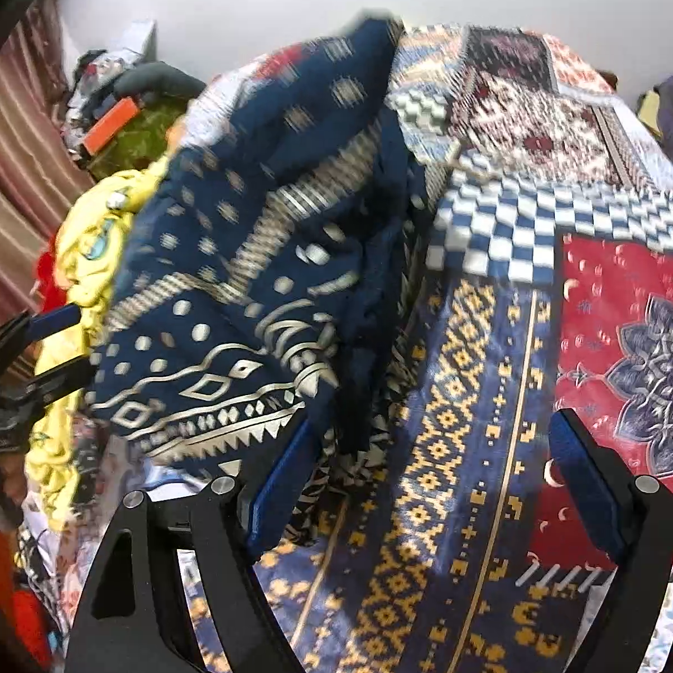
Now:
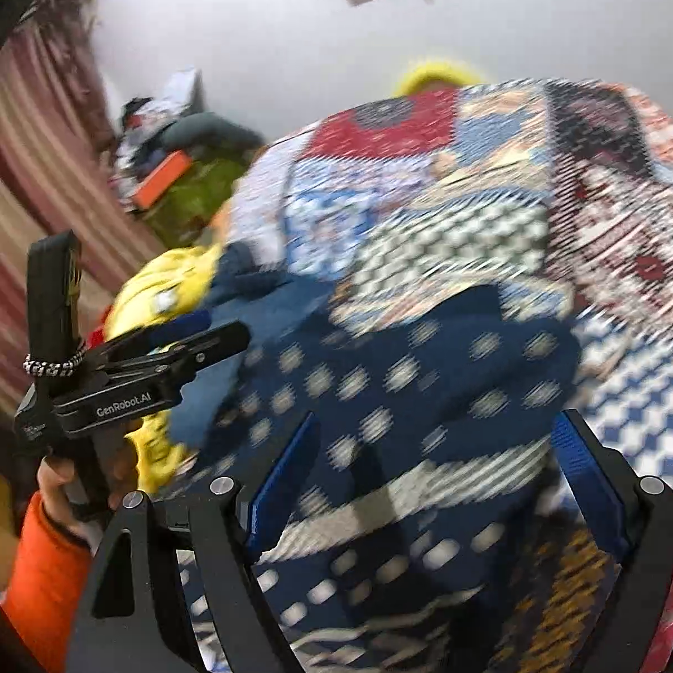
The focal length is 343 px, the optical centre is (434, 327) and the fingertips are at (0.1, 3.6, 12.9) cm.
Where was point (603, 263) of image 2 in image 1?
[495, 136]
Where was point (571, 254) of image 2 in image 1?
[466, 129]
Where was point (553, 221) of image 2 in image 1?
[454, 107]
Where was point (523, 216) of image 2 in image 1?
[427, 102]
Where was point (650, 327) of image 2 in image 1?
[530, 170]
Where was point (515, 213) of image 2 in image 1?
[421, 100]
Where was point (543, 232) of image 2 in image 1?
[442, 113]
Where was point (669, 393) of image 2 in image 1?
[543, 196]
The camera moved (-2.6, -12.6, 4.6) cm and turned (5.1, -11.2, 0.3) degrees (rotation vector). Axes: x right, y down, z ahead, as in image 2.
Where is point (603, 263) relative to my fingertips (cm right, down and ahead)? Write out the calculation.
Same point in image 1: (495, 136)
Lens distortion: too large to triangulate
Estimated depth ~ 29.5 cm
Right of the camera ~ 16.1 cm
Down from the camera ~ -6.1 cm
From the fingertips = (right, down, depth) - fingertips = (16.1, -6.1, 29.5) - (0.1, 3.6, 12.9) = (16.0, -9.7, 16.6) cm
Between the fingers? no
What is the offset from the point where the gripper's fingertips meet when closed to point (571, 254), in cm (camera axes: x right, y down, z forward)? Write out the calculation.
Same point in image 1: (466, 129)
Lens distortion: too large to triangulate
Estimated depth ~ 30.2 cm
Right of the camera ~ 13.0 cm
Down from the camera ~ -6.9 cm
From the fingertips = (right, down, depth) - fingertips = (13.0, -6.9, 30.2) - (0.1, 3.6, 12.9) = (12.9, -10.5, 17.3) cm
Between the fingers? no
